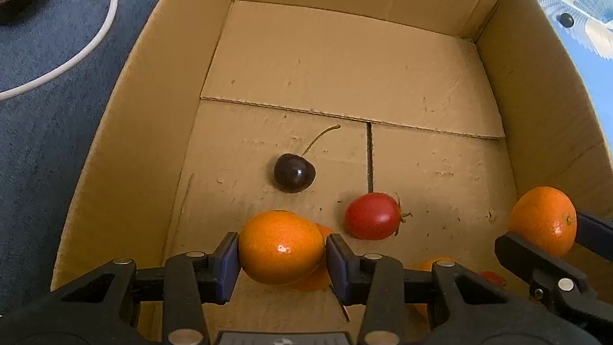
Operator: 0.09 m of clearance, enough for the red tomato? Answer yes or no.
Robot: Yes
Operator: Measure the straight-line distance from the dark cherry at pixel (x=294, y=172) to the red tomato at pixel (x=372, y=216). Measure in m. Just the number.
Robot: 0.06
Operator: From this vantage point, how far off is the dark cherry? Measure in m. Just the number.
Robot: 0.21
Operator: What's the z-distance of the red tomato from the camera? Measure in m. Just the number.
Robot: 0.20
